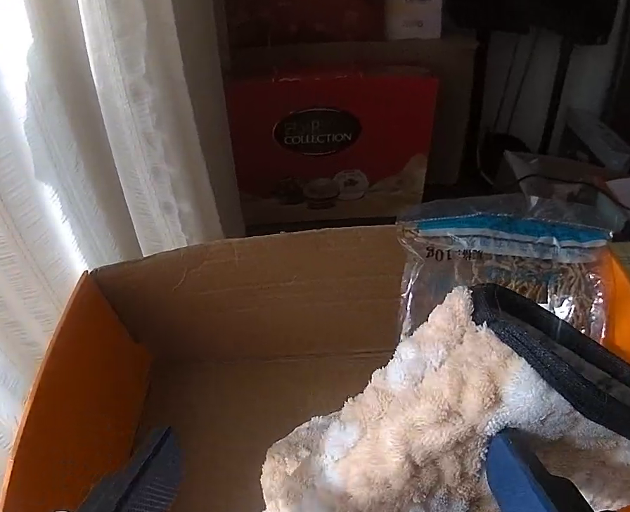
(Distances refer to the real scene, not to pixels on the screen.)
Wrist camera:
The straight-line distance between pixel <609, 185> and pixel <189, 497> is 0.88 m.
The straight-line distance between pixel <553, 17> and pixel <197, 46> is 0.78 m.
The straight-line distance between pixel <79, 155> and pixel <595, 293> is 0.35 m.
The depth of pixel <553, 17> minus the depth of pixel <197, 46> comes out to 0.39 m.
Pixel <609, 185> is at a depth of 0.71 m.
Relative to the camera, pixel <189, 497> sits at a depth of 0.20 m.
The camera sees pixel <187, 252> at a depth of 0.22 m.
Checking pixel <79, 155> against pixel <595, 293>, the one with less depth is pixel <595, 293>.
